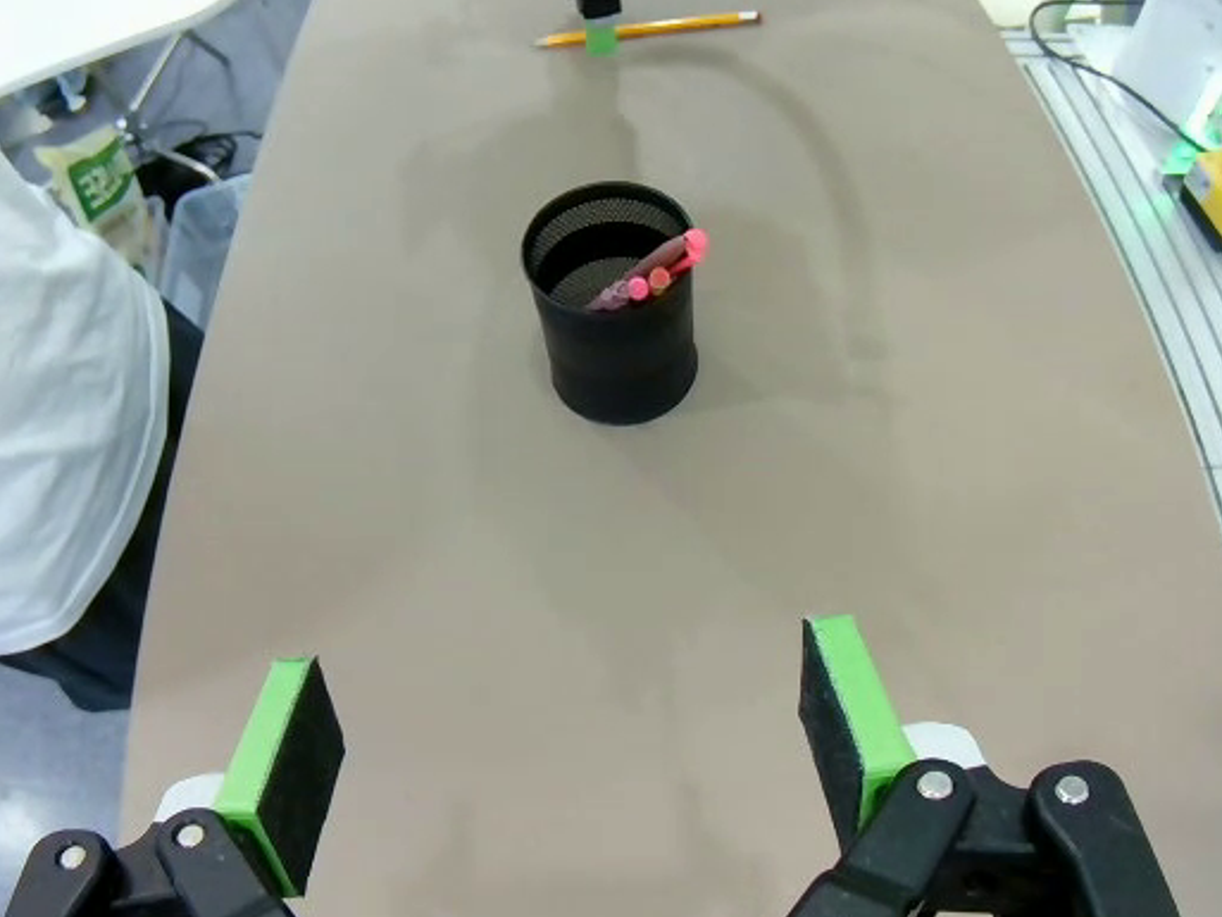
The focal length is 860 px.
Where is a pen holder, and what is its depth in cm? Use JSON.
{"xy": [625, 365], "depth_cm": 41.9}
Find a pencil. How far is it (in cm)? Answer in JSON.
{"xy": [730, 17], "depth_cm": 62.5}
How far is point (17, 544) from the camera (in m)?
0.521
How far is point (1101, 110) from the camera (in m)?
0.709
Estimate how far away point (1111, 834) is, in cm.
7.6
